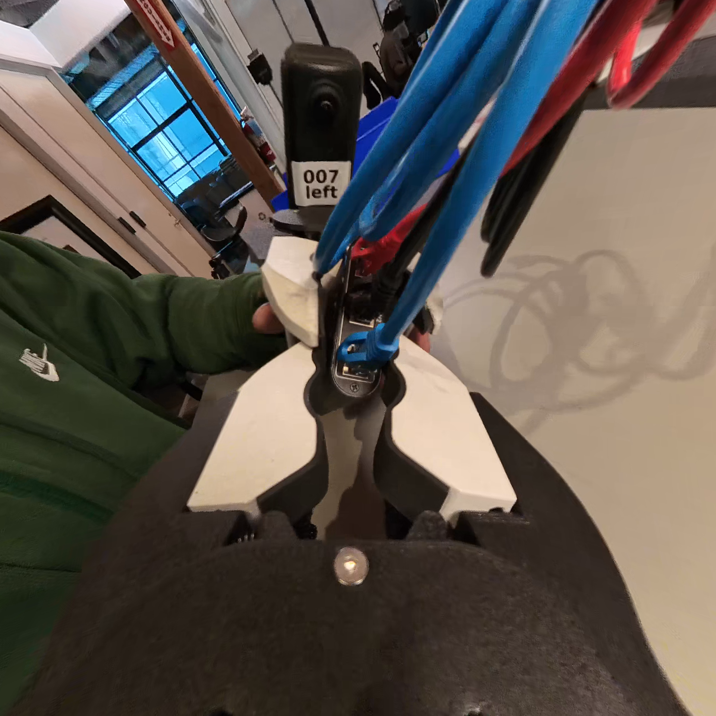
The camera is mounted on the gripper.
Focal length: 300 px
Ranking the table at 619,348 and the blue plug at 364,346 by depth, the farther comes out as the table.
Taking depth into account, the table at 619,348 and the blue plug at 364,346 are 0.149 m apart.
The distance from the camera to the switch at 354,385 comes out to 0.121 m.
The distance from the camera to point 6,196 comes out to 1.932 m.
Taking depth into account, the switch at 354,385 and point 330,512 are 0.105 m apart.
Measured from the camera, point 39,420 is 0.199 m away.
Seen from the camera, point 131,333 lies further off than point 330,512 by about 0.130 m.
